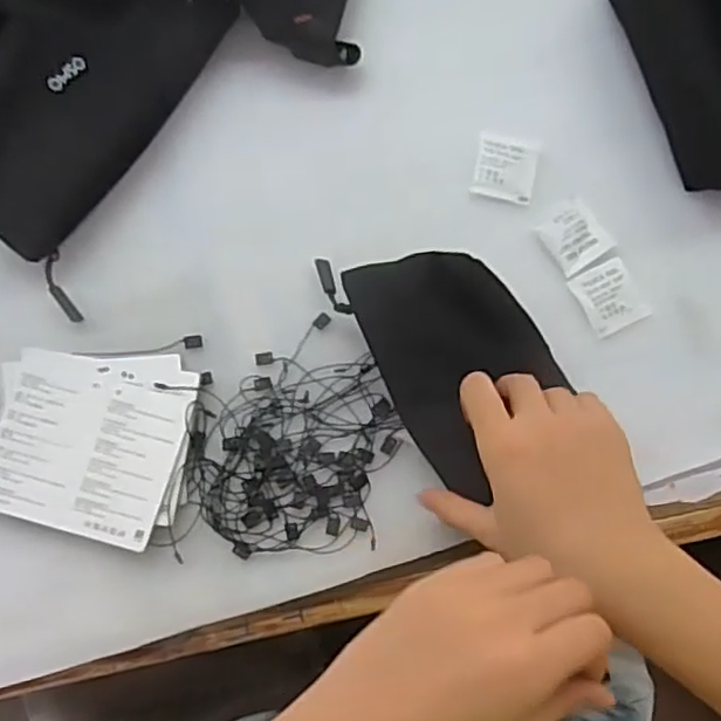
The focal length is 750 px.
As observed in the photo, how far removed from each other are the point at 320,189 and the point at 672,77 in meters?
0.23

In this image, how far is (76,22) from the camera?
1.619 ft

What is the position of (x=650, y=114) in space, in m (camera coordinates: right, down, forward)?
(0.188, -0.155, 0.498)

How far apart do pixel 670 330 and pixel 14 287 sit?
0.40 m

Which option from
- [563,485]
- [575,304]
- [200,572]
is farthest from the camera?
[575,304]

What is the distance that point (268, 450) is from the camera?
442 mm

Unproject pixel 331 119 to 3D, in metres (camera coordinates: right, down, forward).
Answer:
(-0.015, -0.146, 0.507)

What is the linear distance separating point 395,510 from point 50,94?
31.2cm

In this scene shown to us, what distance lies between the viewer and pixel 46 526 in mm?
428

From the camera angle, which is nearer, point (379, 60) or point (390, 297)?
point (390, 297)

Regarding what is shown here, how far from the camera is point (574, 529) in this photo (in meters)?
0.34

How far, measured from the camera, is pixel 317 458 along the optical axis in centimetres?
44.2

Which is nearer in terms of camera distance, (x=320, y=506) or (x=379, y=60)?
(x=320, y=506)

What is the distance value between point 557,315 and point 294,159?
191 millimetres

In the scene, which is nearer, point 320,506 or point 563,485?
point 563,485

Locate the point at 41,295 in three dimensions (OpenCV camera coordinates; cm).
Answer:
(-18.3, -3.3, 46.9)

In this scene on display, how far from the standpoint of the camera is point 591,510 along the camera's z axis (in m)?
0.34

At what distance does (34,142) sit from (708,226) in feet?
1.35

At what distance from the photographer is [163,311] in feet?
1.54

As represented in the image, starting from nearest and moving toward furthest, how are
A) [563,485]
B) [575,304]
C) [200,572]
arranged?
[563,485] → [200,572] → [575,304]

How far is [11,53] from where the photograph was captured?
1.573 ft

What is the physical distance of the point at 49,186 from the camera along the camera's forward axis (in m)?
0.48

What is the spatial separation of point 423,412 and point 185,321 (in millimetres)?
154
